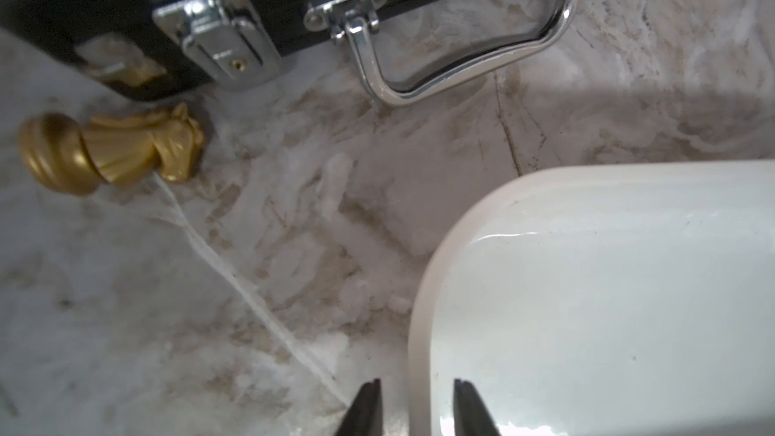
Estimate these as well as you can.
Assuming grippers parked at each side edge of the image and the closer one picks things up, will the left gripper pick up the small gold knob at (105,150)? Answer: Yes
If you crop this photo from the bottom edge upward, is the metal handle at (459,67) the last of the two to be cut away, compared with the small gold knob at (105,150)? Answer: Yes
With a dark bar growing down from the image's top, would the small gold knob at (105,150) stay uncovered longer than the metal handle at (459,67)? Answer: Yes
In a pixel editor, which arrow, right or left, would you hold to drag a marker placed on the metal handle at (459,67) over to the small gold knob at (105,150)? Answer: Left
